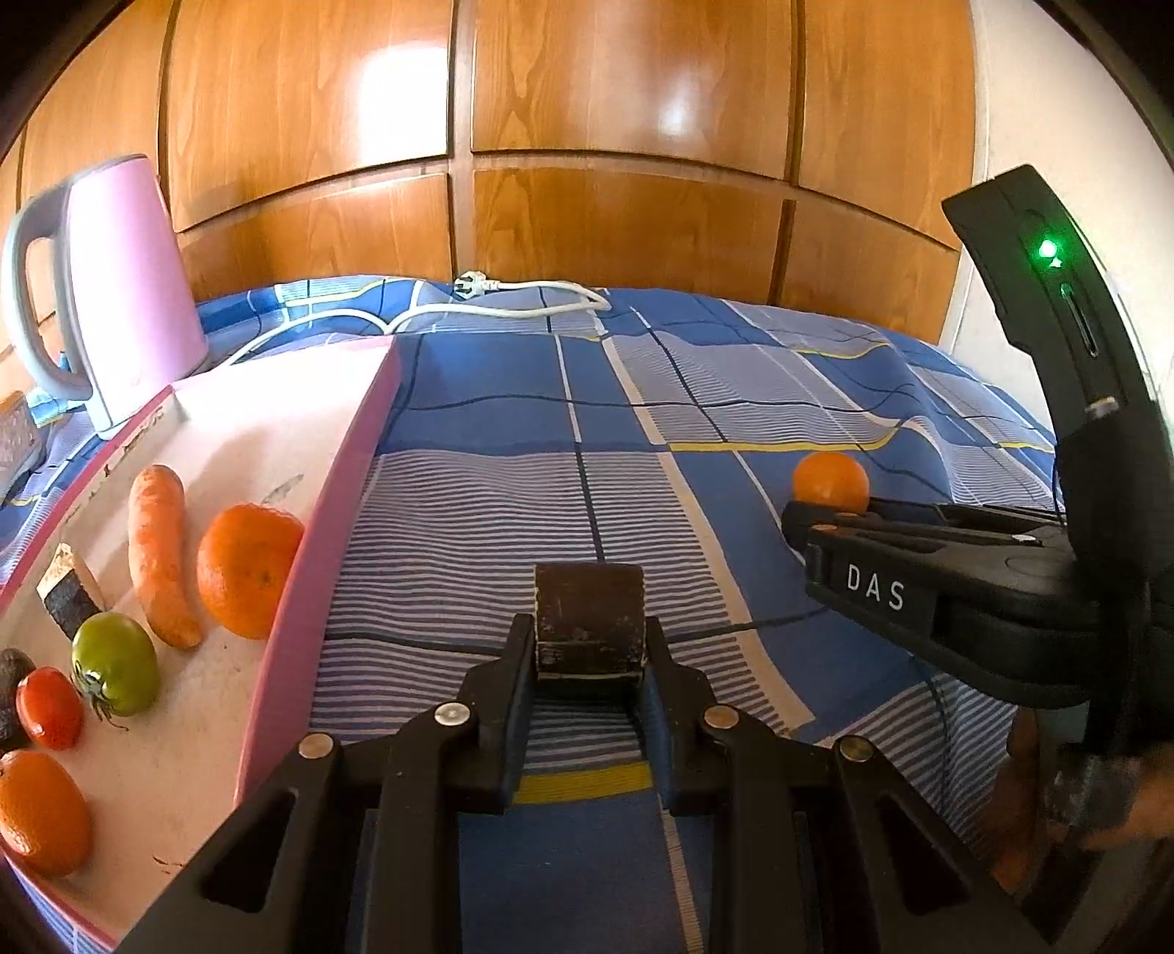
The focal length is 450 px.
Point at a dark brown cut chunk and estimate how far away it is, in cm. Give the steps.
Pixel: (589, 618)
Edges: (535, 636), (645, 636)
Size in the image = 645 − 535 = 110 px
True size ≈ 2.5 cm
Depth = focal length × true size ÷ size in the image = 450 × 2.5 ÷ 110 = 10.2 cm
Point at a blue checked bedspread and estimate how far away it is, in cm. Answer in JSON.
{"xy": [734, 411], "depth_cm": 25.2}
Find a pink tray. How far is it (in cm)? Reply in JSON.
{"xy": [323, 514], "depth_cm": 12.3}
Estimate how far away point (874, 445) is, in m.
0.232
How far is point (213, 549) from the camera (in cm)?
9.3
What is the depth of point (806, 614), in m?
0.135
